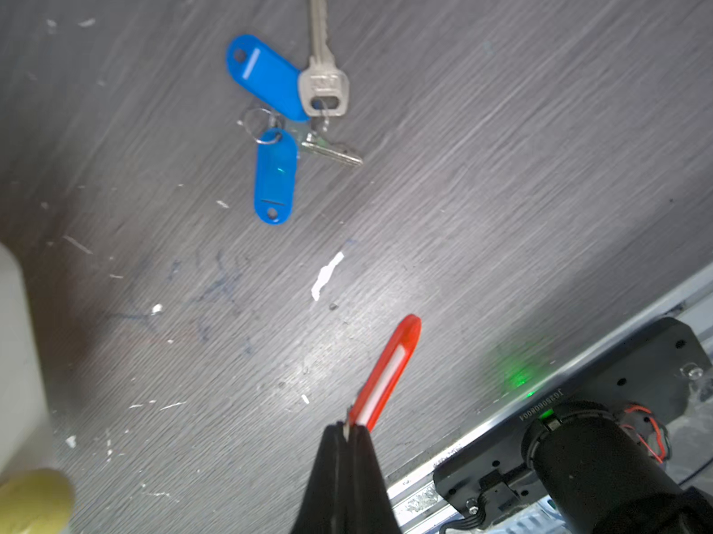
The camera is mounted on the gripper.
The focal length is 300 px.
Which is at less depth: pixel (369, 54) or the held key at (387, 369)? held key at (387, 369)
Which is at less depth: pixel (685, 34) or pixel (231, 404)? pixel (685, 34)
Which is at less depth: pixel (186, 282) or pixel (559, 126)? pixel (559, 126)
